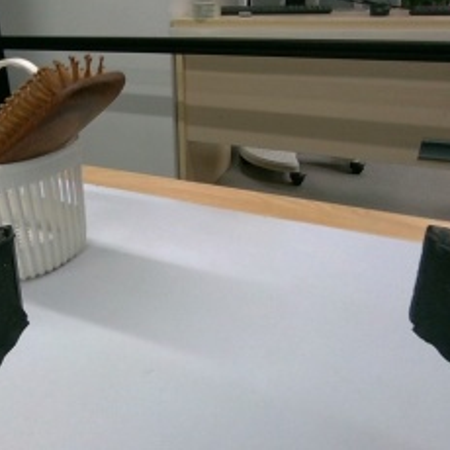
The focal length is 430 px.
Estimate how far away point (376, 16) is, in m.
1.277
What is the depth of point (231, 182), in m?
1.998
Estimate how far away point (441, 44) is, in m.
0.894
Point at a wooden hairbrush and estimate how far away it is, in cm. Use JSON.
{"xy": [44, 114], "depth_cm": 25.9}
